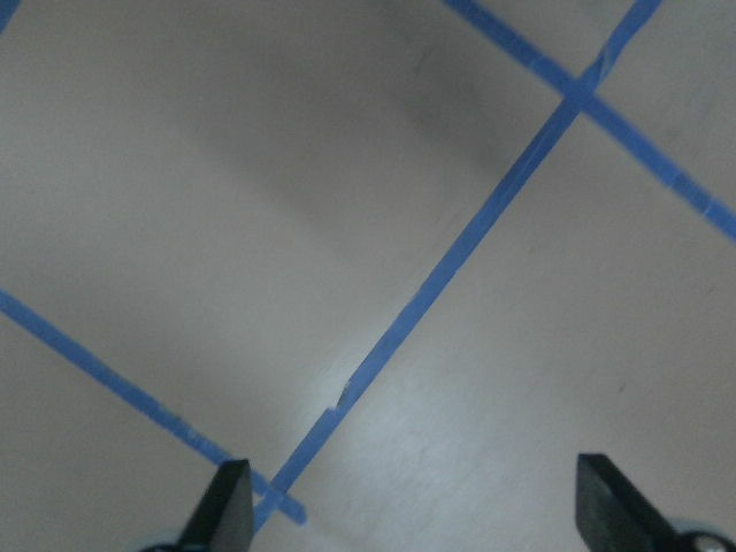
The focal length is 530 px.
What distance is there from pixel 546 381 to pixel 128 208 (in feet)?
0.737

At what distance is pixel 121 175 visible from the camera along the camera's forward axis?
0.257 meters

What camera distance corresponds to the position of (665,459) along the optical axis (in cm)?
27.9

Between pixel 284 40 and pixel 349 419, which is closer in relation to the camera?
pixel 284 40

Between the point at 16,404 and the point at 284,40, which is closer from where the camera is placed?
the point at 284,40

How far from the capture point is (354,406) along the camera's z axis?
27.3 centimetres

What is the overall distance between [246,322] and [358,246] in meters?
0.067

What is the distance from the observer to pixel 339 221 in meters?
0.261

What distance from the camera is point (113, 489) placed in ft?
0.910

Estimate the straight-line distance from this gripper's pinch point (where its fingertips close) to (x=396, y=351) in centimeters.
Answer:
11.1

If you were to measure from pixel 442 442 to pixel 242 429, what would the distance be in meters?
0.103

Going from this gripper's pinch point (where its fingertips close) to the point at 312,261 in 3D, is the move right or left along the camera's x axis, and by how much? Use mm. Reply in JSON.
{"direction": "left", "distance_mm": 40}

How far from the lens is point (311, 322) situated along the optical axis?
0.267 metres

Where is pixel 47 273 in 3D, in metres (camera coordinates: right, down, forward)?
(-0.159, -0.001, 0.263)

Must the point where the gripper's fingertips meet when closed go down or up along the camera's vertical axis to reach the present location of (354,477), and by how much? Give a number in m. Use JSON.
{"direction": "down", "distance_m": 0.047}

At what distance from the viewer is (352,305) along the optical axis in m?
0.266

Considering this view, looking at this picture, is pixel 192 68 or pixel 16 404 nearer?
pixel 192 68

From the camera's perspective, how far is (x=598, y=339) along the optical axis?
0.886 feet

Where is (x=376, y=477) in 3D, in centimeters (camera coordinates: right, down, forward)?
(0.3, 10.5, 27.8)

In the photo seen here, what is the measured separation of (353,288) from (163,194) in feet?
0.335

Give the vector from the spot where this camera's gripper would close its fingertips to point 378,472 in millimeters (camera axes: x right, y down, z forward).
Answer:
(-7, 44, 118)

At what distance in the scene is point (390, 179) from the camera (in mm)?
259

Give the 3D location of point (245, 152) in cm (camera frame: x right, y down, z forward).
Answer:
(-6.0, -5.9, 25.6)

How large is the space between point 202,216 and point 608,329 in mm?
209

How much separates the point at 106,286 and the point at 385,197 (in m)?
0.145
